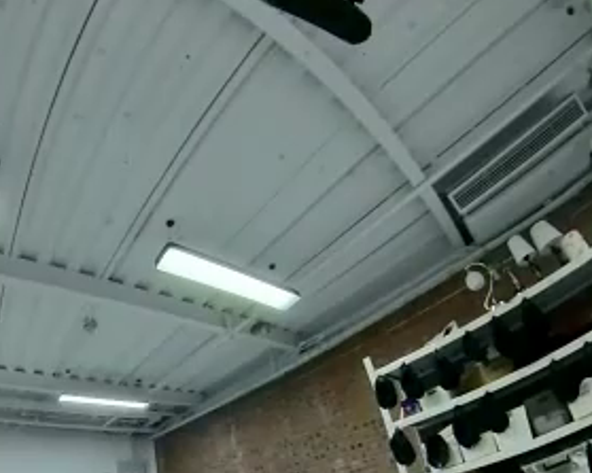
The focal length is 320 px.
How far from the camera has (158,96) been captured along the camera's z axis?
1.631 metres

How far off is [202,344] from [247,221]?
183.7cm

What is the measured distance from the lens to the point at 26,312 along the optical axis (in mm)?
2136

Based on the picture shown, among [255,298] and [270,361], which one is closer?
[255,298]

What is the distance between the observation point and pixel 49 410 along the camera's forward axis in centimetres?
288.9

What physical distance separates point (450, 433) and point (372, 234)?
66.73 inches

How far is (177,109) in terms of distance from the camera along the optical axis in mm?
1719

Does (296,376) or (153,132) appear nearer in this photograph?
(153,132)

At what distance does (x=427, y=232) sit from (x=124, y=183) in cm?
264.3

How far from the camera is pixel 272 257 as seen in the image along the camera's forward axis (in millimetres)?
2825

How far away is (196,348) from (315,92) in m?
2.906

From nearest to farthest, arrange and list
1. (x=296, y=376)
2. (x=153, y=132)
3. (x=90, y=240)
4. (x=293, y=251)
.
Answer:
1. (x=153, y=132)
2. (x=90, y=240)
3. (x=293, y=251)
4. (x=296, y=376)

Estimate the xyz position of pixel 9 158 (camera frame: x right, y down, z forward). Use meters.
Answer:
(-1.487, -0.582, 1.398)

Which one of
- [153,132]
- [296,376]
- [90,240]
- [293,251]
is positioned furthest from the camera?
[296,376]

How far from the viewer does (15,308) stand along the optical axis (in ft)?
6.717

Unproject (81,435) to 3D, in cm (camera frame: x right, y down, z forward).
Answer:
(-294.6, 274.2, 323.3)

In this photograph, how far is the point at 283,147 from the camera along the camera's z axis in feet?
7.042

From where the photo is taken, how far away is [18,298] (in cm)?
199.6

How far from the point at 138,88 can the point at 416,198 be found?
220.8cm

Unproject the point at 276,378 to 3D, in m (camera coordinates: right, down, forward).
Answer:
(-0.163, 1.745, 3.839)

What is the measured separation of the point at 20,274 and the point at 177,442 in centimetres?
408.9

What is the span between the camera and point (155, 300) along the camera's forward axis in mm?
2533

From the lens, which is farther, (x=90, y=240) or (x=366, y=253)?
(x=366, y=253)
